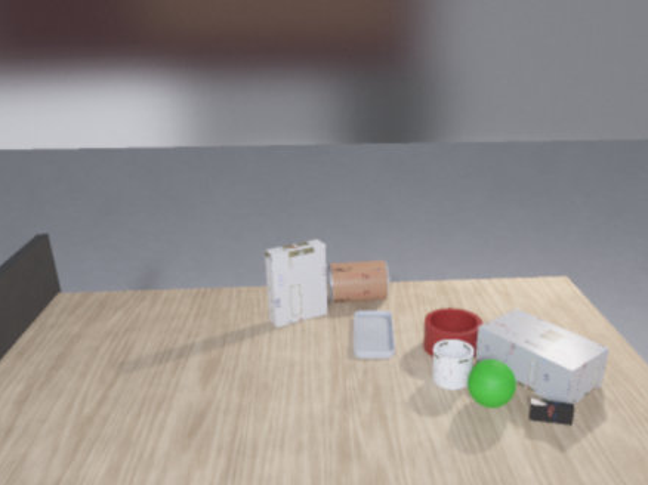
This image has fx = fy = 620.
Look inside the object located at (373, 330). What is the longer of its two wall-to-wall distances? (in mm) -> 138 mm
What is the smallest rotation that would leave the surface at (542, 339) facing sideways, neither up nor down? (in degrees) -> 90 degrees
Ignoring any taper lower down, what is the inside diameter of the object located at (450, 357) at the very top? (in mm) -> 51 mm
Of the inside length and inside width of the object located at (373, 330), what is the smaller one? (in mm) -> 62 mm
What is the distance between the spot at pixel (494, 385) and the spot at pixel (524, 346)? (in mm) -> 97 mm
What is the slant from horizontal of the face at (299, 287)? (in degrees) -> 90 degrees
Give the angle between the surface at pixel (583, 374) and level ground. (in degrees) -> 89 degrees
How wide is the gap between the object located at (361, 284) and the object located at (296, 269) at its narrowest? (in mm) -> 14 mm
